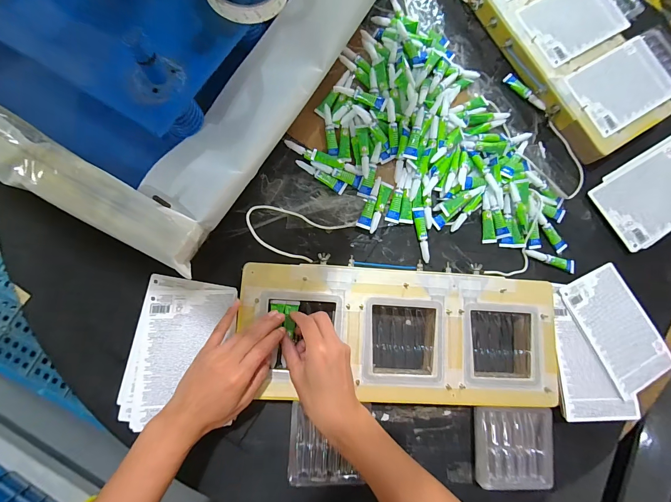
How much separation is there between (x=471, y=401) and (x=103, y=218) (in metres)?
0.500

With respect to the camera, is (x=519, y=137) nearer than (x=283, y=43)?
No

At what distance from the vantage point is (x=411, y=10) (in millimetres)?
538

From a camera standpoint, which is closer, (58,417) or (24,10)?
(24,10)

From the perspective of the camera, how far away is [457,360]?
1.373 feet

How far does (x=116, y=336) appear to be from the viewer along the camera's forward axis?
417 mm

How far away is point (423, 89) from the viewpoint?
1.565 ft

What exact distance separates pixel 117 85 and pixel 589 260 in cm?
65.8

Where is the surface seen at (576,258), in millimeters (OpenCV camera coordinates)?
(376, 12, 496)

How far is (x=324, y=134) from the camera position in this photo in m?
0.483

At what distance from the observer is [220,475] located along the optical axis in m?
0.410

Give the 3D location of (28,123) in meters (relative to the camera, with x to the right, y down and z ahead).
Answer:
(-0.348, -0.145, 0.361)

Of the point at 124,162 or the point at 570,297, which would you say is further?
the point at 570,297

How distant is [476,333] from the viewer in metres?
0.437

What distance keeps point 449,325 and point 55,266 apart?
527 mm

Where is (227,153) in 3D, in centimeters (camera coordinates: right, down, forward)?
(-13.1, -11.9, 38.6)

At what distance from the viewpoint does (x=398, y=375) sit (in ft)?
1.355

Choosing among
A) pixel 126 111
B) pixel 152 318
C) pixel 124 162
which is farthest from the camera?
pixel 152 318

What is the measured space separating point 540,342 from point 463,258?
0.151m

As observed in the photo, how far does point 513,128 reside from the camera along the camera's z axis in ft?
1.702

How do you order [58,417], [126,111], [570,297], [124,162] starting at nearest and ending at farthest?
[126,111] → [124,162] → [570,297] → [58,417]

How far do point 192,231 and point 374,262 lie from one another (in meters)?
0.249

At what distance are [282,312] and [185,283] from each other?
0.146m
